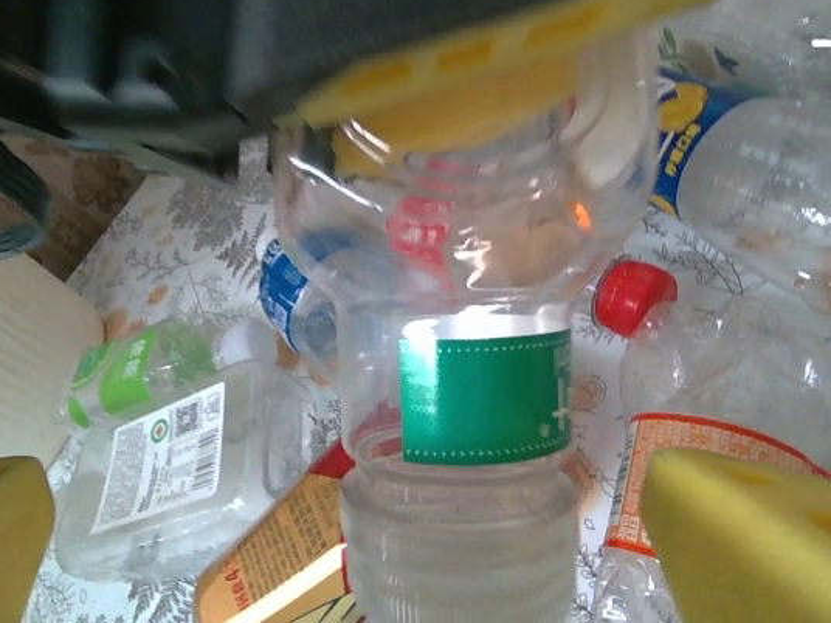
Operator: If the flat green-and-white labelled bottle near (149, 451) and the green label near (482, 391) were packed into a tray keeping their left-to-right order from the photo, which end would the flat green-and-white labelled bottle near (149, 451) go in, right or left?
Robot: Left.
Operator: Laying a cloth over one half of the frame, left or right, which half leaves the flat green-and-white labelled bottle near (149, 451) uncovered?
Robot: Right.
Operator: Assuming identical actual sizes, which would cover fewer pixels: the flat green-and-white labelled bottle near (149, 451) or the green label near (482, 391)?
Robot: The flat green-and-white labelled bottle.
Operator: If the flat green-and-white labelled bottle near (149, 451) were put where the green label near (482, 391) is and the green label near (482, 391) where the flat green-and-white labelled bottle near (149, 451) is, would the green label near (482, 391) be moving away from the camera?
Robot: Yes.
